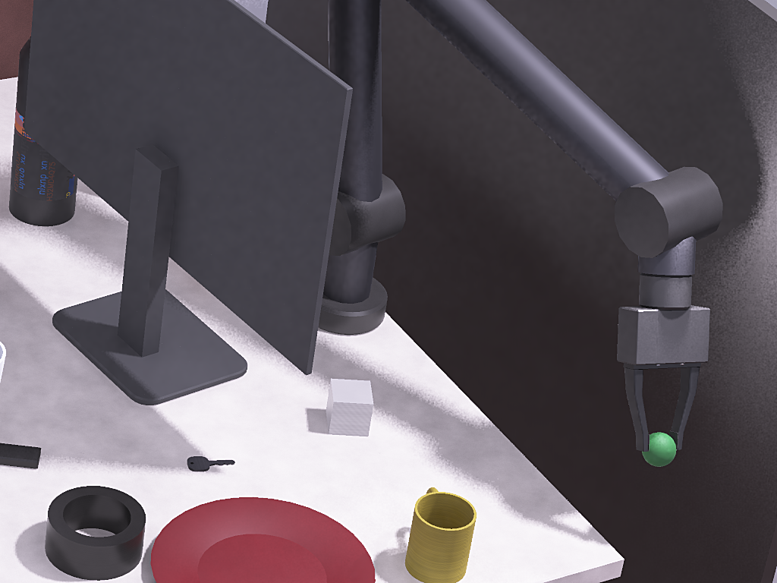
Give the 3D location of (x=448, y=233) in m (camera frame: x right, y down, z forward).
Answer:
(0.084, -0.081, 3.816)

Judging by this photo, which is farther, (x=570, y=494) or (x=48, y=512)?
(x=570, y=494)

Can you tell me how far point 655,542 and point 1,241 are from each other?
937mm

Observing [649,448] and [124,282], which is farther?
[124,282]

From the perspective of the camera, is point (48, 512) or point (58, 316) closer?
point (48, 512)

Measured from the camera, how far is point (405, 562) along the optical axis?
10.233 feet

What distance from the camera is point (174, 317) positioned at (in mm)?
3461

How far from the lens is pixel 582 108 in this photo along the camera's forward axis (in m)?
3.156

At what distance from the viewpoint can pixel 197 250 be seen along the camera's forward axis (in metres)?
3.264

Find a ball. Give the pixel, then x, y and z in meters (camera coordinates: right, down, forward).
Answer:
[660,449], at (0.313, 0.182, 3.142)

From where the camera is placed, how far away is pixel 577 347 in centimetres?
359.3

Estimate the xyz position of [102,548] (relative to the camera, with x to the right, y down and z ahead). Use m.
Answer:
(-0.314, 0.282, 3.000)

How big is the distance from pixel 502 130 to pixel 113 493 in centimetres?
85.6

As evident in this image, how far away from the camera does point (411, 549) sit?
309.5 centimetres

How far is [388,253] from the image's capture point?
3.970m

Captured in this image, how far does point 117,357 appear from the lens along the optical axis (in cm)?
337.2

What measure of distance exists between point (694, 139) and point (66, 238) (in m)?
0.860

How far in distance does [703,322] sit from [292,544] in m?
0.537
